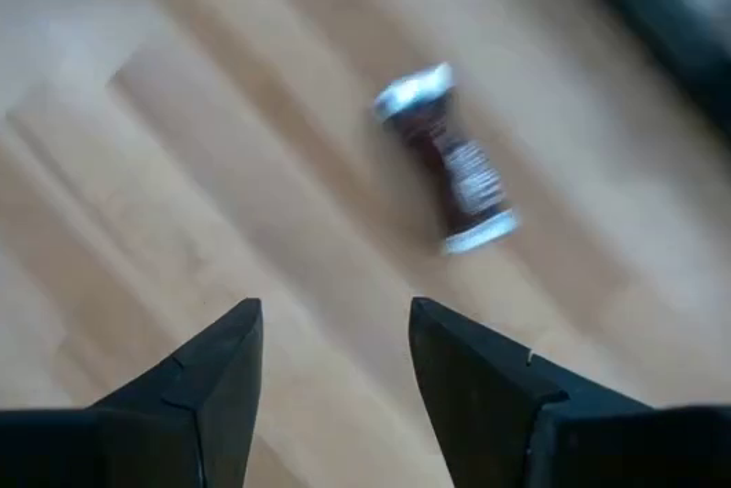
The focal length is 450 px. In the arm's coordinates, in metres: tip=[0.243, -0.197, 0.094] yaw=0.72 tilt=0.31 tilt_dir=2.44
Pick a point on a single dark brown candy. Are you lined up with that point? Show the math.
Single dark brown candy: pixel (446, 157)
Going straight down, the gripper lands at: (333, 268)
Error right in the image: about 0.049 m
Error up in the image: about 0.050 m
Image right, in the arm's axes = (cos(yaw), sin(yaw)) = (cos(0.72), sin(0.72)) = (0.752, 0.659)
Image up, in the arm's axes = (-sin(yaw), cos(yaw)) = (-0.659, 0.752)
Move = error right * image right + error up * image up = 0.049 * (0.752, 0.659) + 0.050 * (-0.659, 0.752) = (0.004, 0.070) m
Target = tip + move = (0.243, -0.197) + (0.004, 0.070) = (0.247, -0.127) m
Distance to move = sqrt(0.004^2 + 0.070^2) = 0.070 m
Lined up (within 0.02 m)? 0.070 >= 0.02, so no
